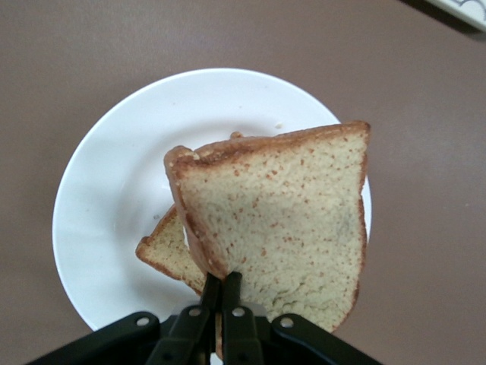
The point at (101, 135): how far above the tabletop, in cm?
3.1cm.
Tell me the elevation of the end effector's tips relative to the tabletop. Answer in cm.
8.1cm.
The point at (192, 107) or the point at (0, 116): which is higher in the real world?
The point at (192, 107).
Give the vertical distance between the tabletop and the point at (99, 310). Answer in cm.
3.0cm.
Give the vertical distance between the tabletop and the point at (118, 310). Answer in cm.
2.6cm.
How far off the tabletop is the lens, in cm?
23.0cm.
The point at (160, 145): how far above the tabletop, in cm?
1.7cm.
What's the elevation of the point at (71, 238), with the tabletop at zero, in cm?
3.0cm.
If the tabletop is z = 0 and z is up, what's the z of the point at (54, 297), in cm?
0.0cm.
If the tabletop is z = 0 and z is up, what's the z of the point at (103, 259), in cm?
2.2cm.
